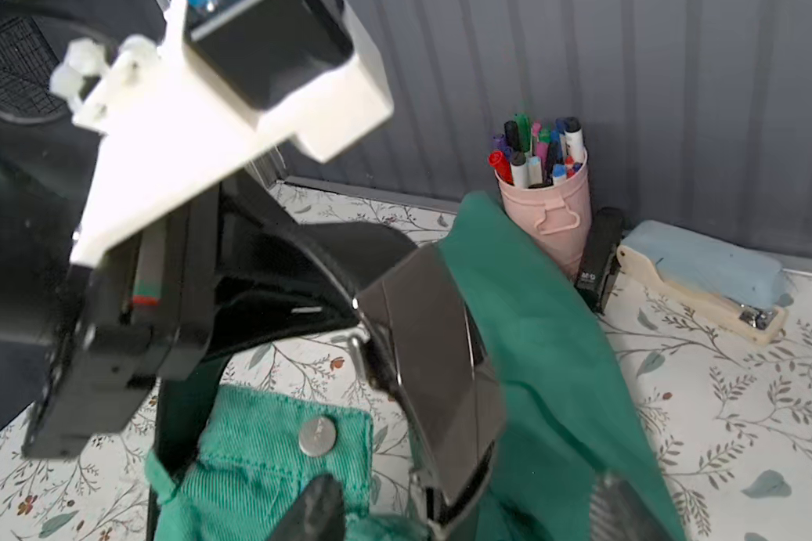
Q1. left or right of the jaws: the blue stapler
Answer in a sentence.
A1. Horizontally, the blue stapler is offset from the gripper to the right.

